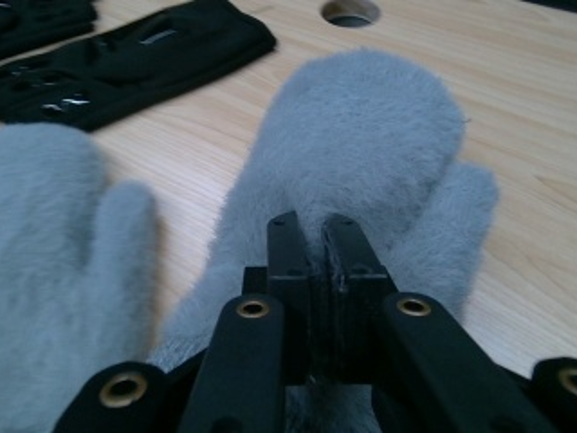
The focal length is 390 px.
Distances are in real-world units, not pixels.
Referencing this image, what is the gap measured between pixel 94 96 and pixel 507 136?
0.262 meters

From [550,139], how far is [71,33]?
35.4 centimetres

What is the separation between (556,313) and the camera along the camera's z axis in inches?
7.16

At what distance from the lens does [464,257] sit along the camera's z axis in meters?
0.134

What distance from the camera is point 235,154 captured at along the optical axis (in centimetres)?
23.8

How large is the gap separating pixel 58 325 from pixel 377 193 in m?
0.139

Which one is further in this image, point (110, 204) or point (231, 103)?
point (231, 103)

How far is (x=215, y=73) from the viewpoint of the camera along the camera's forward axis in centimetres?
27.4

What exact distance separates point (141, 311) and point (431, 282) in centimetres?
12.3

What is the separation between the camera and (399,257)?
0.420 ft

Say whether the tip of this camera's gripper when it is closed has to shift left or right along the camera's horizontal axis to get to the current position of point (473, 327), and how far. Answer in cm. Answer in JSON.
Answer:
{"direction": "right", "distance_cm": 7.8}

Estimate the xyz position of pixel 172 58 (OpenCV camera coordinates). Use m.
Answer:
(-0.080, -0.108, 0.266)

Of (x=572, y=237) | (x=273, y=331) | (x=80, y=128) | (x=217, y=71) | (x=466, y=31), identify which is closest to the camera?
(x=273, y=331)

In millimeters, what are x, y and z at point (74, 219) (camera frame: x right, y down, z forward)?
(-103, 1, 185)

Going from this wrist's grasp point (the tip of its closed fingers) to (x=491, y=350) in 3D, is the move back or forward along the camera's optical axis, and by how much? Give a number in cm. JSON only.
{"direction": "forward", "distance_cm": 6.0}

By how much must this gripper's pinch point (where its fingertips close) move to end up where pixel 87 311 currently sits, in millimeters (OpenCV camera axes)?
(-92, 32, 52)

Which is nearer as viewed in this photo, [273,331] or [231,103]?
[273,331]

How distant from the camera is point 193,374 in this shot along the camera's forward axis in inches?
2.59

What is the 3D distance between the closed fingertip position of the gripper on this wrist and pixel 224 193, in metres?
0.119

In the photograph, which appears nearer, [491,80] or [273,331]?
[273,331]

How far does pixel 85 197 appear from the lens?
0.637 feet

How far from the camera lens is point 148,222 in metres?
0.196

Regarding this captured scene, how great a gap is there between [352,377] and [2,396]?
14.4 centimetres

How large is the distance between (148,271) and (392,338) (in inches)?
5.75

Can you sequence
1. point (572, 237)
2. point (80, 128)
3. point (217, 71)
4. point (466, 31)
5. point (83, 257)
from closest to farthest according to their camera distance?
point (83, 257), point (572, 237), point (80, 128), point (217, 71), point (466, 31)

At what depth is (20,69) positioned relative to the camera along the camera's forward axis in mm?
263

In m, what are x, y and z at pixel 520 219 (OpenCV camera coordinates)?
(0.123, 0.001, 0.210)
